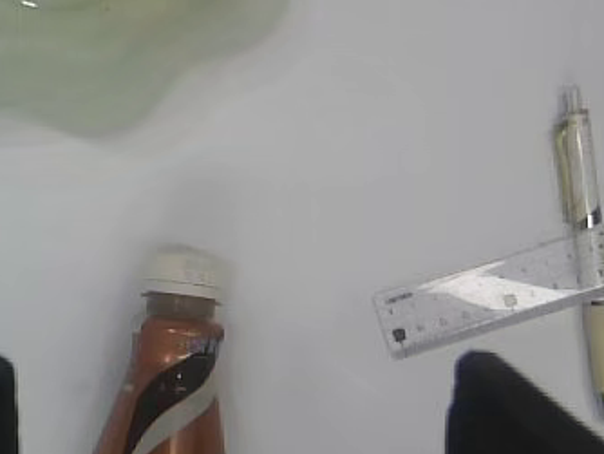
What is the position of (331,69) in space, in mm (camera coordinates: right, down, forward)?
(13, -70, 398)

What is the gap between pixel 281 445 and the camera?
15.44 inches

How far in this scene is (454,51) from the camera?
15.95 inches

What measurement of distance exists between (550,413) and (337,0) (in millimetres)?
318

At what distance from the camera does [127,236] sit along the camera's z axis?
384 mm

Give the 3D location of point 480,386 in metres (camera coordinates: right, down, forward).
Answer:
(0.021, 0.019, 0.110)

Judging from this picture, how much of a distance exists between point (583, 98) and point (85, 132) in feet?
0.731

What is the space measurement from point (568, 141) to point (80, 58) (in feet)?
0.710

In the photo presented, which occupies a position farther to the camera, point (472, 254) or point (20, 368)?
point (472, 254)

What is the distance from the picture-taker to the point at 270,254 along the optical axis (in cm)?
39.3

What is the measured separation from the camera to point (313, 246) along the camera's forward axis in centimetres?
39.5

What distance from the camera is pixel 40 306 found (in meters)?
0.378

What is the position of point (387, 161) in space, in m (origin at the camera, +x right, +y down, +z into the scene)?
(0.038, -0.029, 0.400)

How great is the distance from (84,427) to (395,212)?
6.49 inches

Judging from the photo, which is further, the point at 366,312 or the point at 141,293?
the point at 366,312

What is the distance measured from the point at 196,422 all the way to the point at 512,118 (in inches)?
7.64

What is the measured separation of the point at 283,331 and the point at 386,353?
0.152 feet

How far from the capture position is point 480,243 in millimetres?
405

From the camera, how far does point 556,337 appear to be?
1.342ft

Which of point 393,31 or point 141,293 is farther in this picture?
point 393,31

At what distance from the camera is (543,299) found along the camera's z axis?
40.4cm
